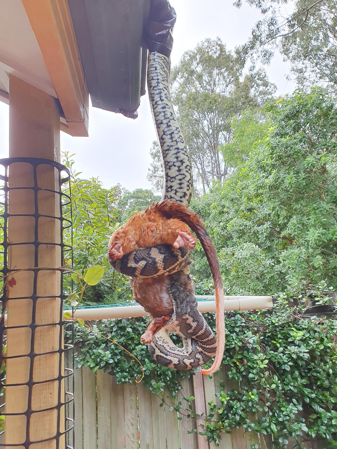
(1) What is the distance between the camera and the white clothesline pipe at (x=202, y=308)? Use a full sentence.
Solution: From the viewpoint of this photo, the white clothesline pipe at (x=202, y=308) is 48.0 inches away.
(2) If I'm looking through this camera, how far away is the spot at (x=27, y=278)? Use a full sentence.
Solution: The range from the camera to the spot at (x=27, y=278) is 28.7 inches.
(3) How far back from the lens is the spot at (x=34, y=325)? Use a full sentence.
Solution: Relative to the camera, the spot at (x=34, y=325) sits at a depth of 27.7 inches.
